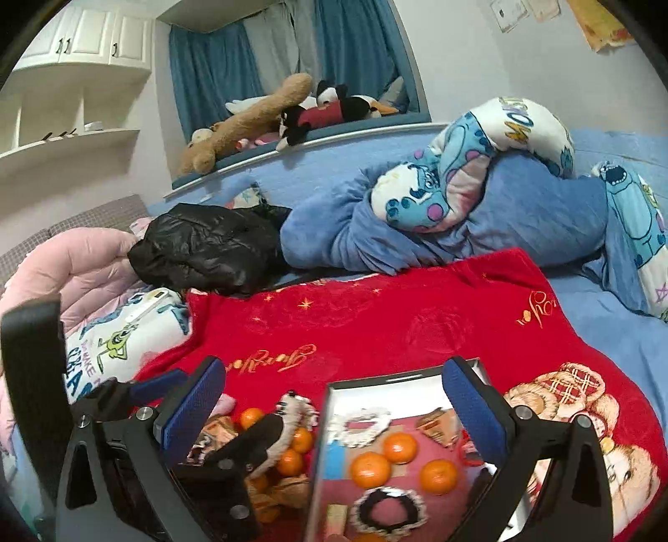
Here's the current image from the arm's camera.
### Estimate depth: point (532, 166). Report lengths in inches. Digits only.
15.2

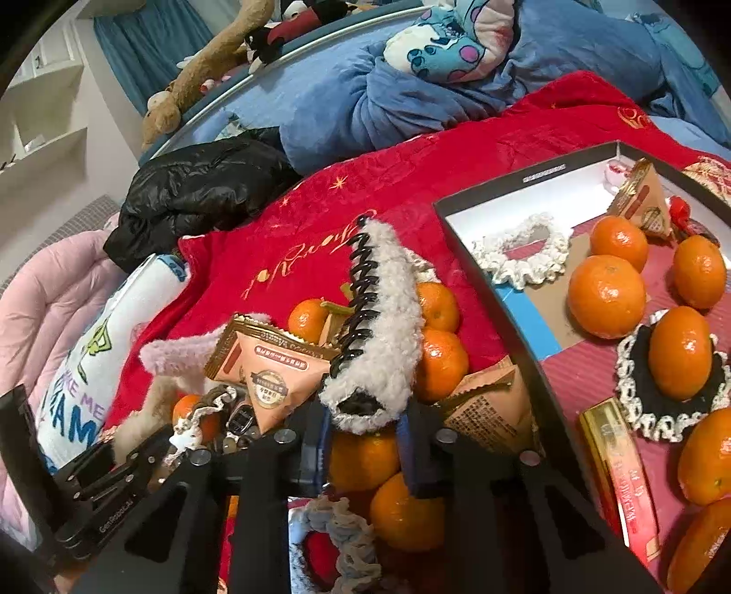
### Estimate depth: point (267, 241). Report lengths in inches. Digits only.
16.4

